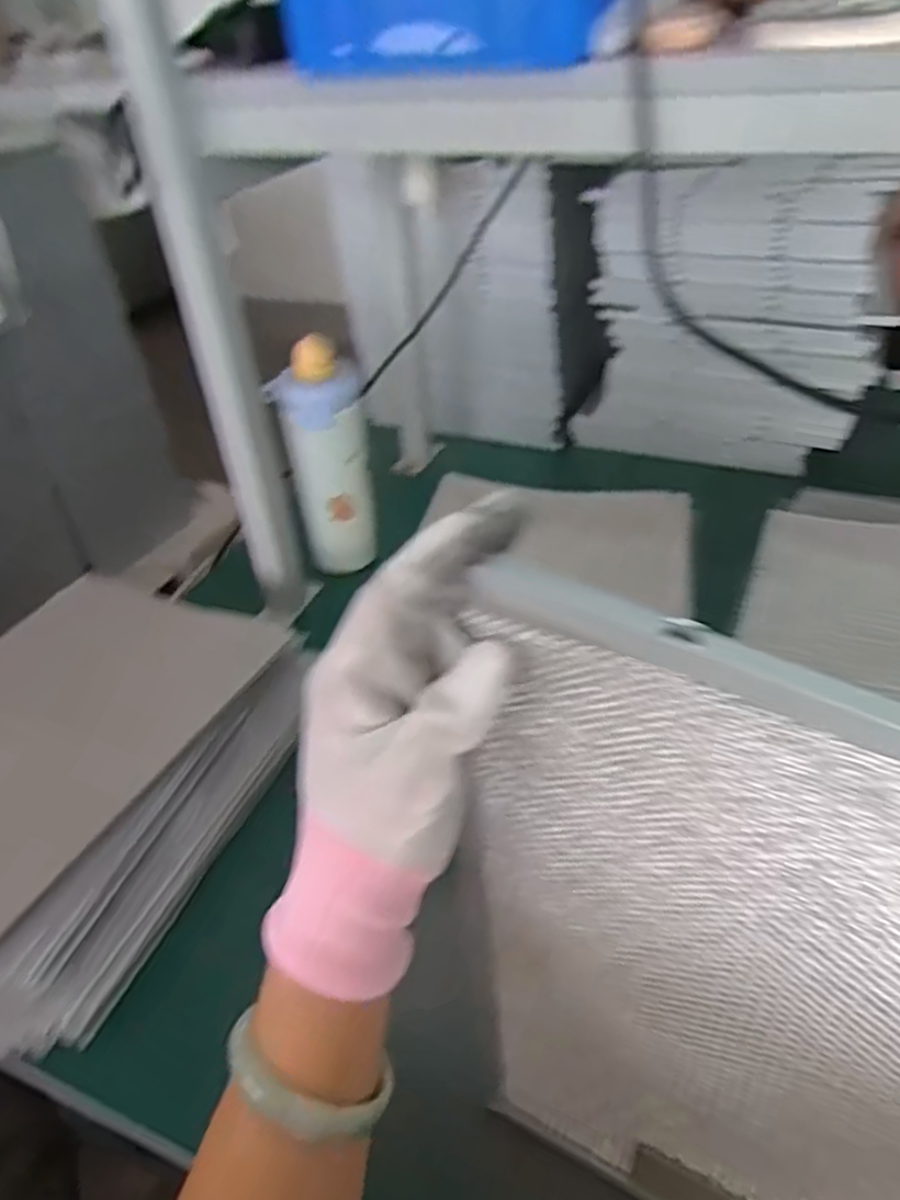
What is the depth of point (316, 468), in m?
0.769
